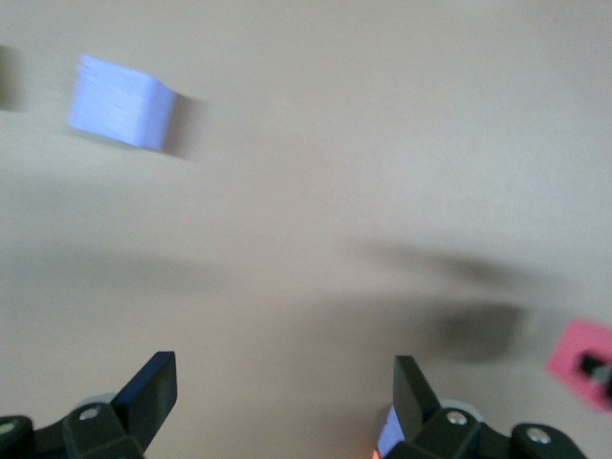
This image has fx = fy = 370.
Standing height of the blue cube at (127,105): 2.4 inches
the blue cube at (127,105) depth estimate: 12.6 inches
